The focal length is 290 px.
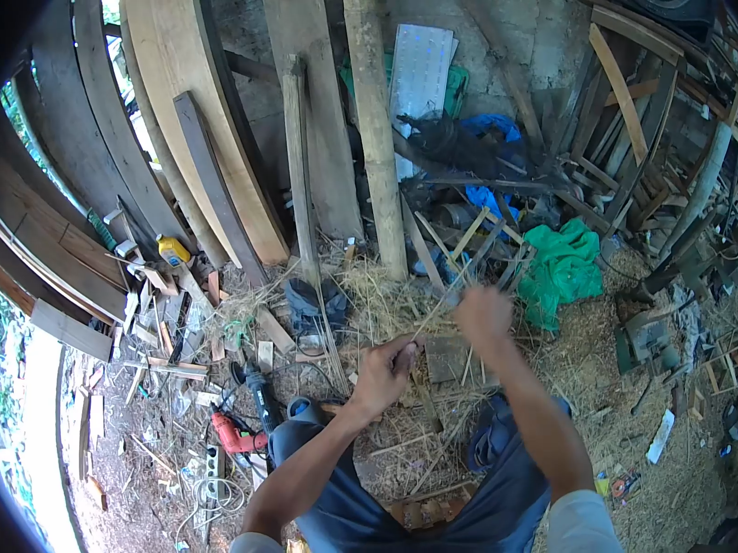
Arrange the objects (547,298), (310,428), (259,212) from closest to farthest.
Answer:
(310,428), (547,298), (259,212)

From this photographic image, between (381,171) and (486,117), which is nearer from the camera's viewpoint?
(381,171)

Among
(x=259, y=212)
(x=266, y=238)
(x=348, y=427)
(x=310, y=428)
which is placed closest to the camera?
(x=348, y=427)

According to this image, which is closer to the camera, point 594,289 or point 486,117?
point 594,289

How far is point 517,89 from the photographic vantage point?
2.724 ft

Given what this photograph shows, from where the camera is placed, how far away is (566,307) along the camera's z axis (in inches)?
32.83

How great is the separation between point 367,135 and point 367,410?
0.620 metres

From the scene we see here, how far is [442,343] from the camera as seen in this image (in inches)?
25.49

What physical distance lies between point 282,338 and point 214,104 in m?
0.765

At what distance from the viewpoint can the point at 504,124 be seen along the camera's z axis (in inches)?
42.51

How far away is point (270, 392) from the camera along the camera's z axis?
0.861 m

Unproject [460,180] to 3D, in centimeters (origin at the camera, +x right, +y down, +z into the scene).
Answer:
(30.8, -33.1, 89.7)

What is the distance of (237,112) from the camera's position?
715 millimetres

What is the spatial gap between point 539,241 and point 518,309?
0.759 feet

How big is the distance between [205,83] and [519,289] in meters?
1.120

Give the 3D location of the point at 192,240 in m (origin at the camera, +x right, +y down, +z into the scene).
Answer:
(-0.828, -0.173, 1.136)

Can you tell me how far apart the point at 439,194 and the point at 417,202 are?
98 mm

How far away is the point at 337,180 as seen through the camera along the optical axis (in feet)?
3.077

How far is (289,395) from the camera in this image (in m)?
0.844

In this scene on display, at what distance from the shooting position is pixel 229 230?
0.842 metres

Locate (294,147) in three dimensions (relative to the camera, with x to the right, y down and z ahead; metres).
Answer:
(-0.209, -0.351, 0.704)

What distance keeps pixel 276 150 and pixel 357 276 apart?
26.30 inches

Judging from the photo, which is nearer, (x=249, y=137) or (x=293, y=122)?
(x=293, y=122)
